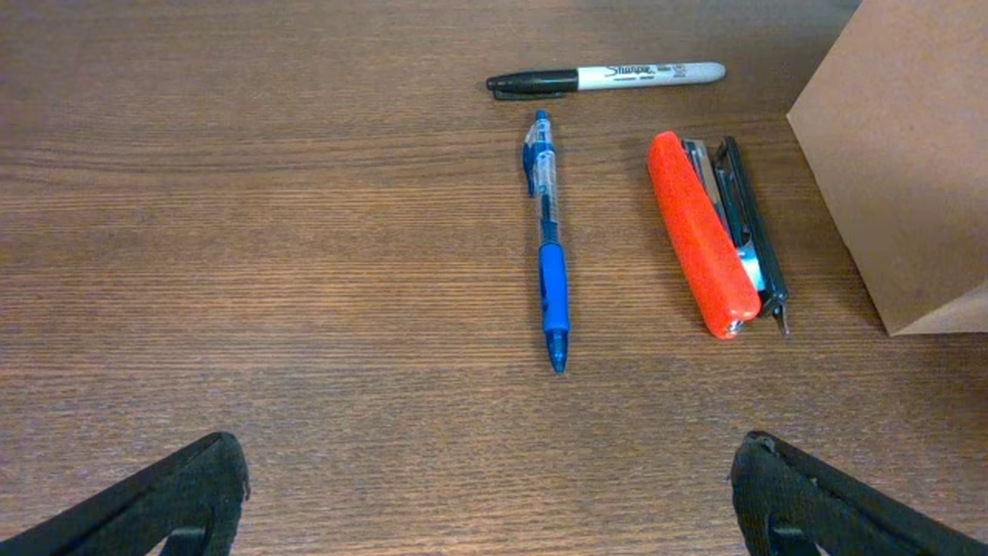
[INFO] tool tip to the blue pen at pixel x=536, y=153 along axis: 7.2 inches
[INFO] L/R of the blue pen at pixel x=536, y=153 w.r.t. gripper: Right
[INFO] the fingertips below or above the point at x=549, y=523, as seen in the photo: Above
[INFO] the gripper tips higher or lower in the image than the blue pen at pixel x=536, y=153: Lower
